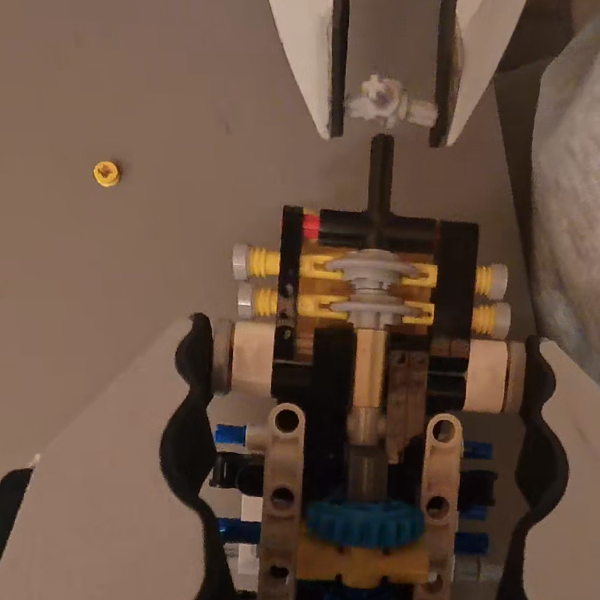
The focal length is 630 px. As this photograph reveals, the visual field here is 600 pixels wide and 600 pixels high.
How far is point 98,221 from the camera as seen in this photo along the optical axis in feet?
0.73

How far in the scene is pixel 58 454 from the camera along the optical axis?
96 mm

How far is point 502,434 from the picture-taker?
0.647 feet

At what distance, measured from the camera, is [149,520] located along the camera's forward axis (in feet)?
0.27

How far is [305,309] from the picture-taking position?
0.13 metres

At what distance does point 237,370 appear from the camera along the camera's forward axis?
12.8 centimetres

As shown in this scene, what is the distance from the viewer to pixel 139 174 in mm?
228

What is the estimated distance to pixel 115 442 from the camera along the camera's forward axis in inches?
3.85

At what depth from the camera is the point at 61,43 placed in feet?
0.80
